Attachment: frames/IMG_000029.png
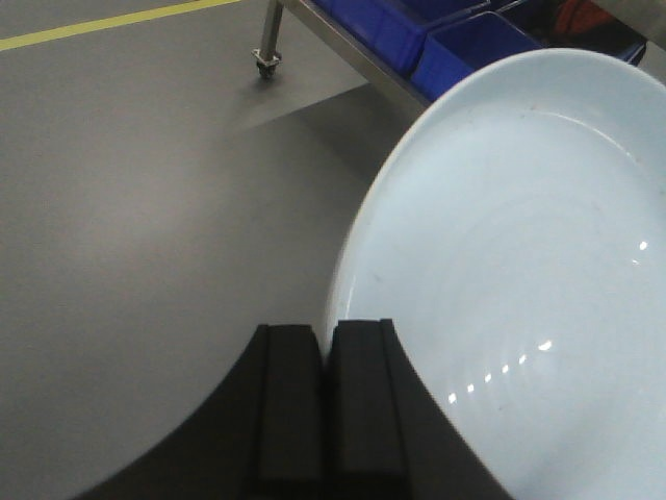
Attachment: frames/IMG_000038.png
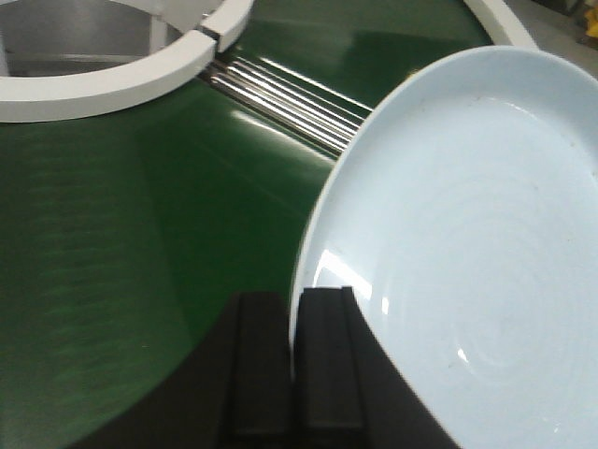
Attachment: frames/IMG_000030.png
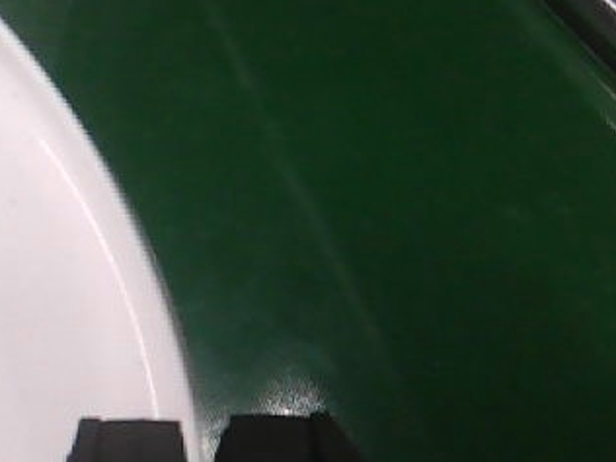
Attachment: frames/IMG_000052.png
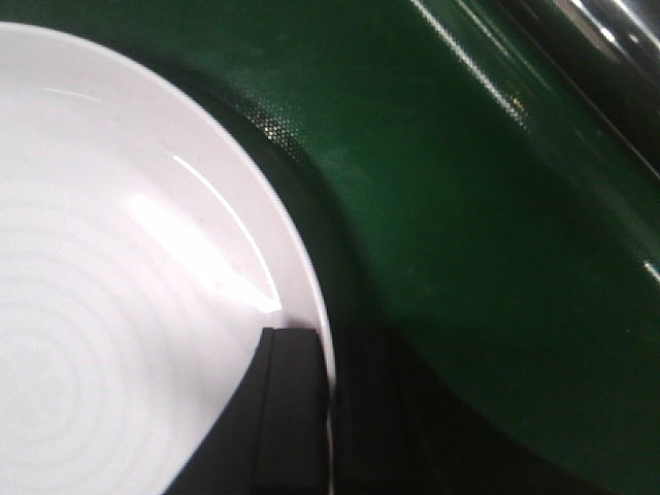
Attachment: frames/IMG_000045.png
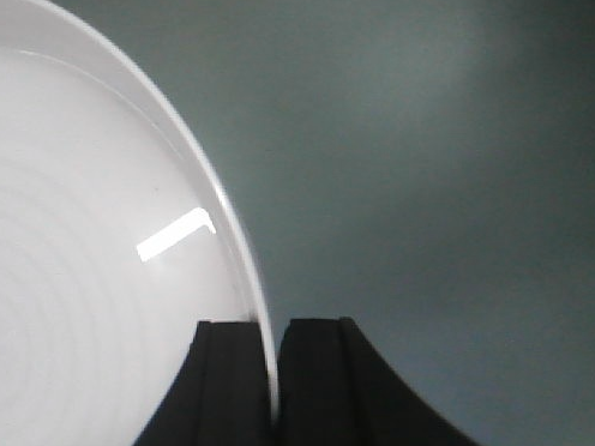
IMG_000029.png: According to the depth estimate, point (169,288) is 1.305 m from the camera.
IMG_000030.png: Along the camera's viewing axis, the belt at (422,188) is 0.389 m out.
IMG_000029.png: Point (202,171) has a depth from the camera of 1.576 m.
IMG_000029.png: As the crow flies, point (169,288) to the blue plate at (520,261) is 1.237 m.
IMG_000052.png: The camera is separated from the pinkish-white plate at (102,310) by 0.157 m.
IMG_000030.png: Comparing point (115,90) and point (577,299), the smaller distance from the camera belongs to point (577,299).
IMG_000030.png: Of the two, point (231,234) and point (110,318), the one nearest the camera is point (110,318).
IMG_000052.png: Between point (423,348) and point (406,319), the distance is 0.008 m.
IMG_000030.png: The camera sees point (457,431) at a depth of 0.350 m.
